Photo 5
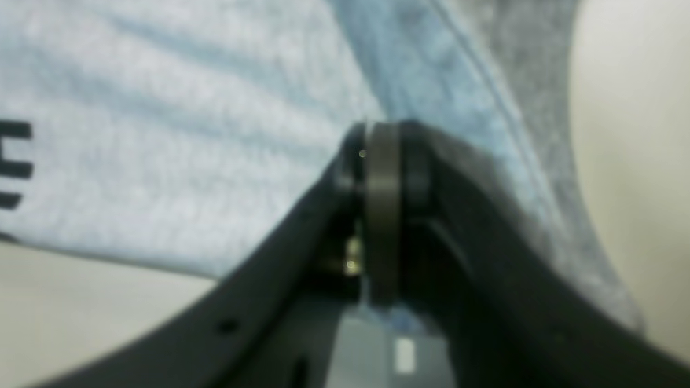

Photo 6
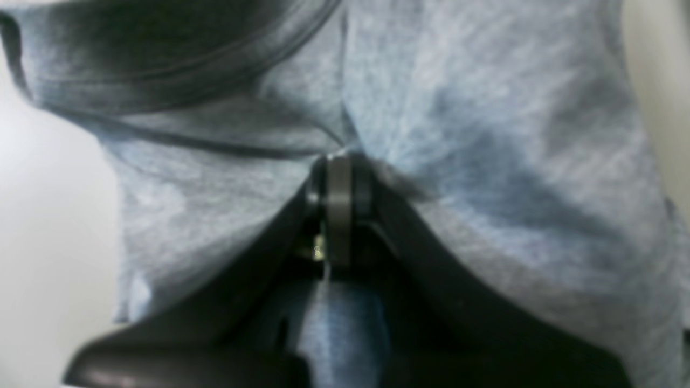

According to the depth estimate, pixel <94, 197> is 5.9 inches from the camera.
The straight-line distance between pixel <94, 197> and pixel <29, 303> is 3.7 inches.
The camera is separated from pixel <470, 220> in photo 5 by 3.2 inches.
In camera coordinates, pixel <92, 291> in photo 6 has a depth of 6.5 inches.
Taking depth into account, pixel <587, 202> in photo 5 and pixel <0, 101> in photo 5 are 7.9 inches apart.
